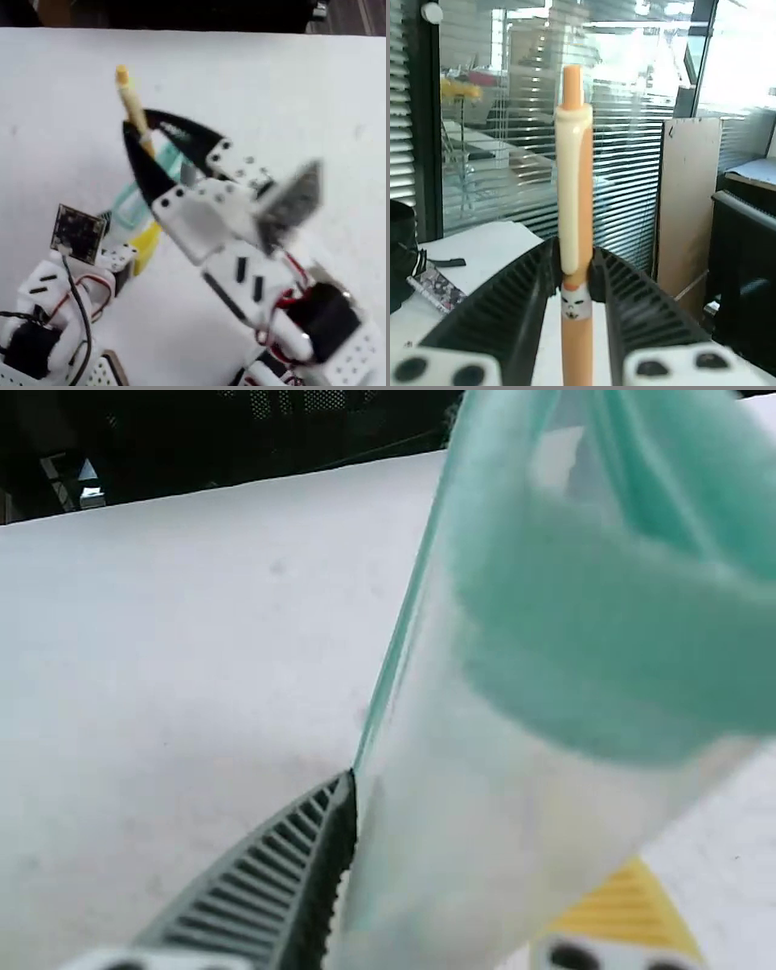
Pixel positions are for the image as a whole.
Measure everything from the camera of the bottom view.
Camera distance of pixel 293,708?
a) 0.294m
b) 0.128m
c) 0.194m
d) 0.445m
a
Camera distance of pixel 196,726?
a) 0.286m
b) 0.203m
a
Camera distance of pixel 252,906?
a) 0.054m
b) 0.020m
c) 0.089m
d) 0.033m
c
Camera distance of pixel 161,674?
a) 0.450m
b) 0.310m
b
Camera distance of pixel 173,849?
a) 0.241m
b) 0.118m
a
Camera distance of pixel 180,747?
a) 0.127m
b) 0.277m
b
